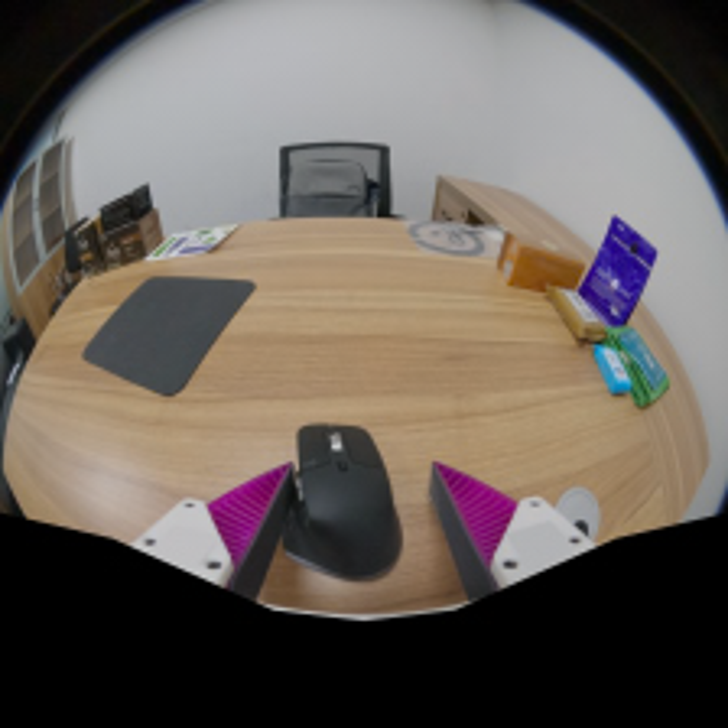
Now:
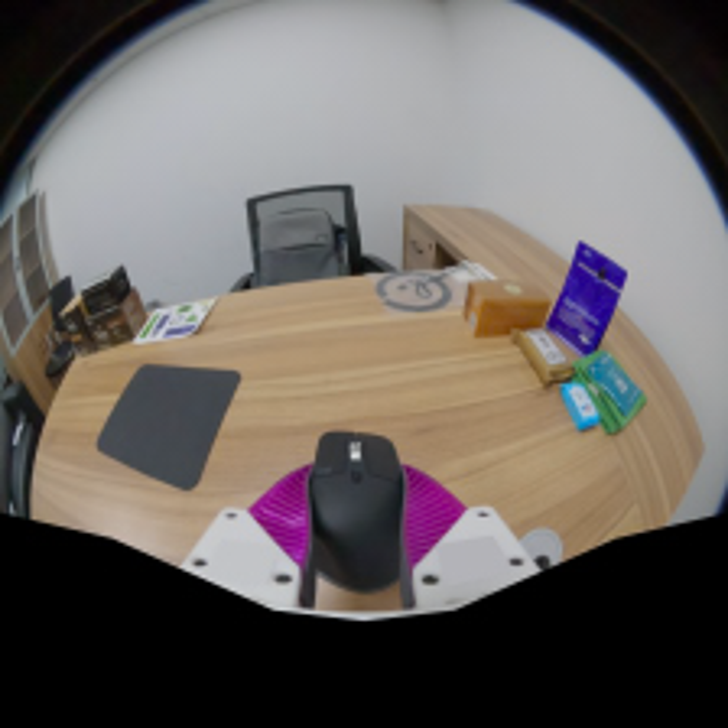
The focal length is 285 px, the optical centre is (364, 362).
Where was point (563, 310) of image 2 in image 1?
[596, 279]
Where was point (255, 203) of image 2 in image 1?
[288, 151]
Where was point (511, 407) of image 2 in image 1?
[547, 354]
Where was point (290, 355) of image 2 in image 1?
[313, 272]
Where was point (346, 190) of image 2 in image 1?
[382, 149]
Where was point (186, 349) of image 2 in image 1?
[200, 264]
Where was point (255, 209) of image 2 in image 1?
[288, 156]
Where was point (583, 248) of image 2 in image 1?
[617, 222]
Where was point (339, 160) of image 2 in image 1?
[377, 127]
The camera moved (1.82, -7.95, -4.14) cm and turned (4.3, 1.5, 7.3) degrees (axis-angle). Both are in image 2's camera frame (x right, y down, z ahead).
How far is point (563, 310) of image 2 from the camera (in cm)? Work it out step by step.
Match in image 1: (596, 279)
Lens distortion: too large to triangulate
Estimated depth ~ 44.8 cm
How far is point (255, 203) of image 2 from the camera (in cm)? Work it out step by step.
Match in image 1: (288, 151)
Lens distortion: too large to triangulate
Estimated depth ~ 92.5 cm
